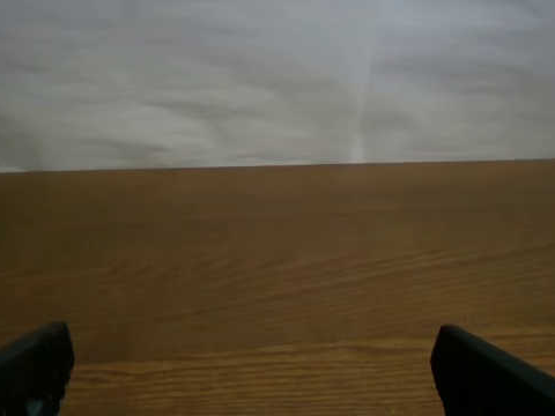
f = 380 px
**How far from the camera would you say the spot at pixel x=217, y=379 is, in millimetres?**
I'd estimate 284 millimetres.

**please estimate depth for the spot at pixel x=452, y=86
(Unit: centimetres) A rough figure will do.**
About 65 centimetres.

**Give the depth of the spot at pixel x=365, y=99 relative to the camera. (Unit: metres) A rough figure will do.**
I'd estimate 0.64 metres.

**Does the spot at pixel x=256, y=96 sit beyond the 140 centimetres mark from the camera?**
No

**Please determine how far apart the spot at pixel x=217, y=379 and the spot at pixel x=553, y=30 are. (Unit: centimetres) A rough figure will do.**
Somewhere around 74 centimetres.

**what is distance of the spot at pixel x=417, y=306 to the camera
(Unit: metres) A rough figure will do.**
About 0.37 metres from the camera.

